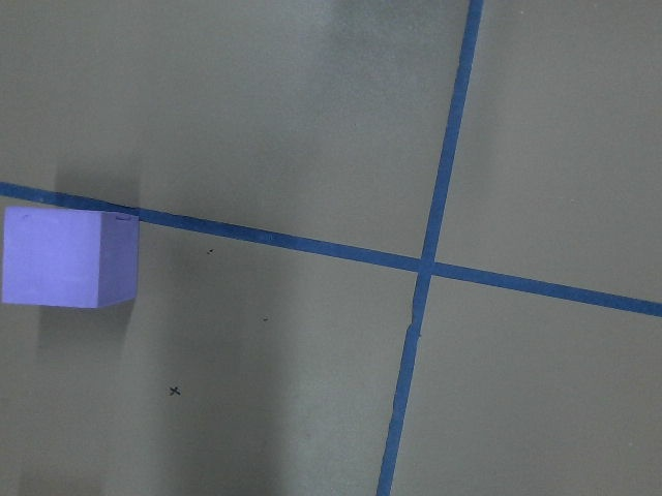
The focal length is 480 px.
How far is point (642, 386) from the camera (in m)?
0.366
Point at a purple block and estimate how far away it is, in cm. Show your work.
Pixel: (67, 257)
Opposite edges: (68, 305), (73, 209)
Span in pixels = sqrt((73 - 68)^2 + (305 - 209)^2) = 96 px
Real span ≈ 5.9 cm
Depth = focal length * real span / span in pixels = 480 * 5.9 / 96 = 29.5 cm
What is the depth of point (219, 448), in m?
0.360
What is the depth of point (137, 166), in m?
0.354
